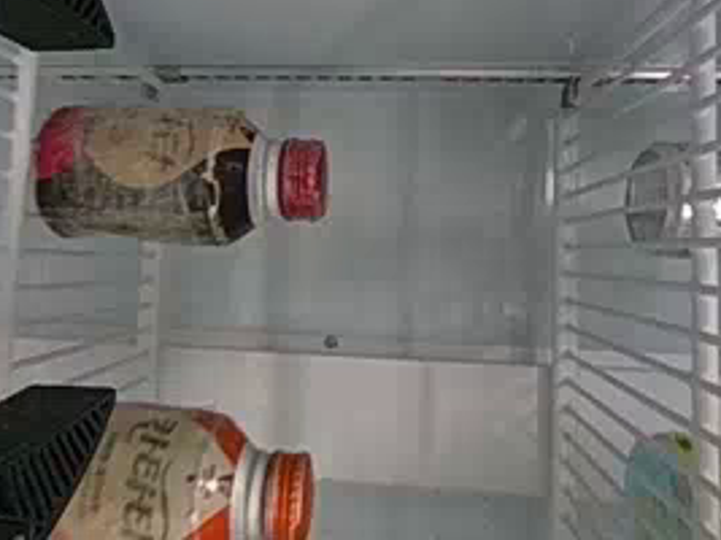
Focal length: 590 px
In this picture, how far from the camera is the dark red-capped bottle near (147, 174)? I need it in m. approx. 0.248 metres
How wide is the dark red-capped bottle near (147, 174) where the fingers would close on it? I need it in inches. approx. 2.3 inches
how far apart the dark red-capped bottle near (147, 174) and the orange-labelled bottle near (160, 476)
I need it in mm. approx. 126 millimetres
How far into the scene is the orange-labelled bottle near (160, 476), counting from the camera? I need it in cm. approx. 24.1 centimetres
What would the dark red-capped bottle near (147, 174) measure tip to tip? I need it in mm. approx. 129 millimetres
